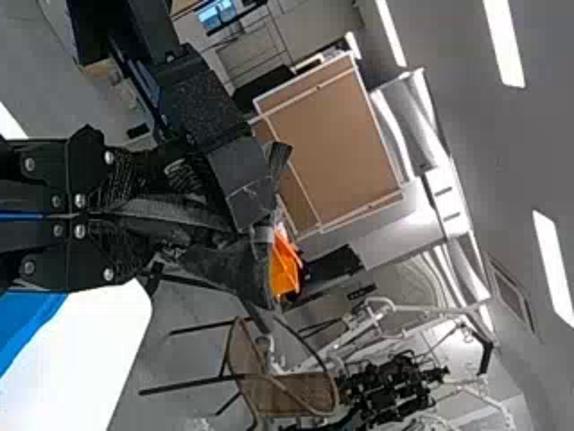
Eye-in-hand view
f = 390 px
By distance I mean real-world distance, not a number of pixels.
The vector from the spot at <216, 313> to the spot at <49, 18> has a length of 236 cm.
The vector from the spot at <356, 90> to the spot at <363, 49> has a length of 260 cm.
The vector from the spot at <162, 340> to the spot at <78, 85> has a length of 179 cm.
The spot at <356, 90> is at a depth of 352 cm.
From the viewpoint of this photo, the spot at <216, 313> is 293 cm away.
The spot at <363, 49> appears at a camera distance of 571 cm.
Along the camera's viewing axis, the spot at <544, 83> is 277 cm out.
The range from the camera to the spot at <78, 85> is 258 cm.
